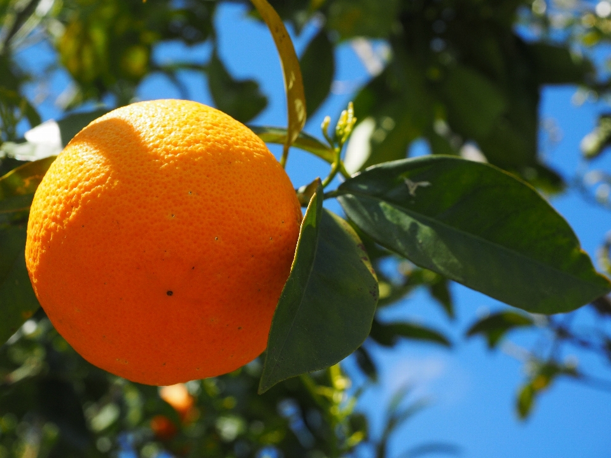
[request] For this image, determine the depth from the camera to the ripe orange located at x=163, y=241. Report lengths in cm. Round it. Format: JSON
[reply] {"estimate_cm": 23}
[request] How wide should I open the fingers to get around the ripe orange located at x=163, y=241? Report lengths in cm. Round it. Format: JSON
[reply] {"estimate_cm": 8}
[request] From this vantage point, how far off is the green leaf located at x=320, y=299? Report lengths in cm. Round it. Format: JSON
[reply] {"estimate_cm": 23}
